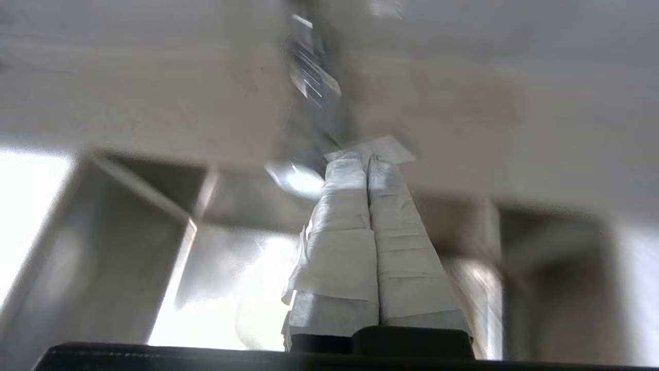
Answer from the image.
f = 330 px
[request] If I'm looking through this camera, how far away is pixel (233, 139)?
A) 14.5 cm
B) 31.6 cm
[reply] B)
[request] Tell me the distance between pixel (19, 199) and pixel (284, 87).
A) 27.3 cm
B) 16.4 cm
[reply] A)
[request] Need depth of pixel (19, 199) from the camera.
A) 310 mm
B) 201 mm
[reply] A)
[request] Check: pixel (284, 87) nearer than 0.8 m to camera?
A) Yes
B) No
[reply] A)
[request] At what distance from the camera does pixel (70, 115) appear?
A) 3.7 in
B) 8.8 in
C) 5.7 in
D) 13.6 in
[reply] D)
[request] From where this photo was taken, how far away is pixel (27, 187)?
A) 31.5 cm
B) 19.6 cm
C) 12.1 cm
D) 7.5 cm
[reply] A)
